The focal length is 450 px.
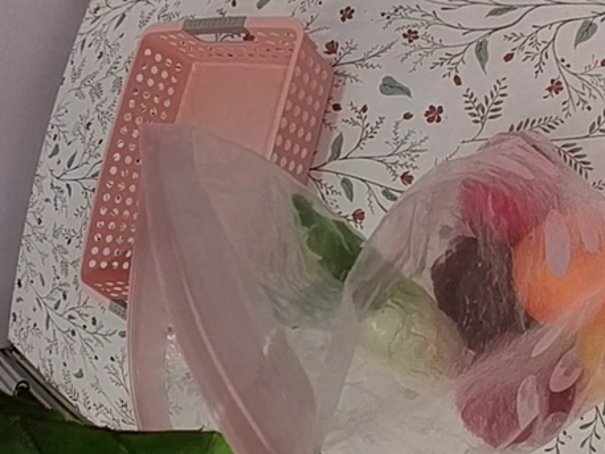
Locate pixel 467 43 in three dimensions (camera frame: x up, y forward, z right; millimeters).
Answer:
(160, 356, 146)

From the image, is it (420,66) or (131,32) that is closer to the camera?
(420,66)

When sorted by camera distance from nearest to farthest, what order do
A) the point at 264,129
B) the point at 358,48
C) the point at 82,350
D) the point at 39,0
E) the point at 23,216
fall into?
the point at 358,48, the point at 264,129, the point at 82,350, the point at 39,0, the point at 23,216

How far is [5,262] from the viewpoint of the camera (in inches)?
27.37

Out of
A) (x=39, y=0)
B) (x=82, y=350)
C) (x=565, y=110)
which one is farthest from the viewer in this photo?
(x=39, y=0)

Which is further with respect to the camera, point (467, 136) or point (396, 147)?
point (396, 147)

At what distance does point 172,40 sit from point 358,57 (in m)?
0.196

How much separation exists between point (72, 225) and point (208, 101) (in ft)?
0.941

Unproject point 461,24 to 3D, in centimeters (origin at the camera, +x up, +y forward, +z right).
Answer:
(18.0, 36.0, 14.3)

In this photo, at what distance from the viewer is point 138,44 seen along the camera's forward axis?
43.7 cm

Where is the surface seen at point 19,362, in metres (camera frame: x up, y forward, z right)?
(-0.237, 0.656, -0.491)

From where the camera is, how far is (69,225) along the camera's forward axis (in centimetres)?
59.7

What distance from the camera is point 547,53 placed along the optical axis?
1.059 feet

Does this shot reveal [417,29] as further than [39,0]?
No

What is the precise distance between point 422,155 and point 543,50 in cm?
14.2

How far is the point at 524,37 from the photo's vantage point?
0.332 metres

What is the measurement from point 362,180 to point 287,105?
0.095 meters

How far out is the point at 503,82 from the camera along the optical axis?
340mm

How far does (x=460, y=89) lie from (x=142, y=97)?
1.066 ft

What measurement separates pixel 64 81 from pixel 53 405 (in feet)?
1.726

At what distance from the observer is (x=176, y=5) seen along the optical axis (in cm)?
53.6

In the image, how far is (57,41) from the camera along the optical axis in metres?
0.681

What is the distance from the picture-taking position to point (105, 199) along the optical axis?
0.453 m
